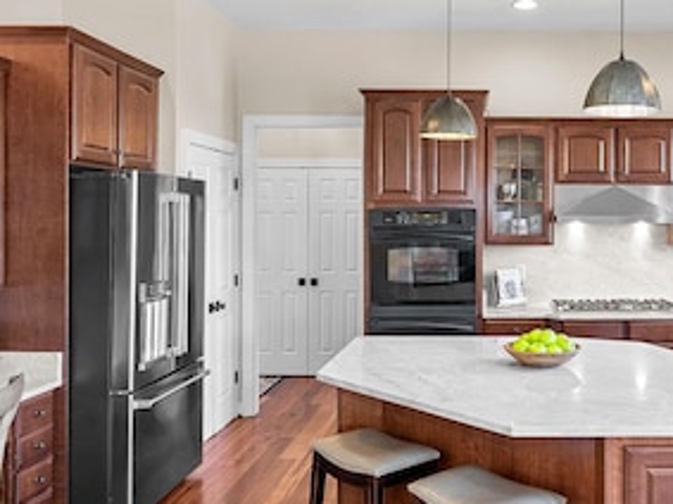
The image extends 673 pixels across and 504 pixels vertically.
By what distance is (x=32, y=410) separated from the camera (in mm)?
3652

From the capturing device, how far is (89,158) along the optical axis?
12.6ft

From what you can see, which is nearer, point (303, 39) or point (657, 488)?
point (657, 488)

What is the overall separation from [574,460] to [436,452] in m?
0.59

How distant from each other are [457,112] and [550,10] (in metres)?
1.70

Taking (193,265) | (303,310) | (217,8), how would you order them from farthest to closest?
(303,310) → (217,8) → (193,265)

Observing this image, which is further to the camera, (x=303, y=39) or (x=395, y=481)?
(x=303, y=39)

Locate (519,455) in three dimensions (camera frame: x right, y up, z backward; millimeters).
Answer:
(626, -690, -2521)

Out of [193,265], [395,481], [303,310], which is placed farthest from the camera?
[303,310]

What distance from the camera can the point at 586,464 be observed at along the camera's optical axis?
2302 mm

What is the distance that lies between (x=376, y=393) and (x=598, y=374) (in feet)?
2.87

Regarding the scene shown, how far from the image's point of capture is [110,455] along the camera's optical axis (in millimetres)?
3790

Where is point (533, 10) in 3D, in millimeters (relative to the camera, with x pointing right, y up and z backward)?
(1326, 1620, -4911)

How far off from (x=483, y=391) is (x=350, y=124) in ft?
11.0

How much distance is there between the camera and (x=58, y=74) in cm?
368

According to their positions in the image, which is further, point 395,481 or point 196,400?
point 196,400

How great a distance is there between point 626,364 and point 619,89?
1.13 meters

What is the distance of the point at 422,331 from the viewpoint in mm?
5040

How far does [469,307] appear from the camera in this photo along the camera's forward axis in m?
4.99

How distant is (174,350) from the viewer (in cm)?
423

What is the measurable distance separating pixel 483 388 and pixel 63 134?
7.39 ft

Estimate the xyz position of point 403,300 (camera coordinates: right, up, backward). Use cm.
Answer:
(46, -32, -508)

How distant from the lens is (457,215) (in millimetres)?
5036
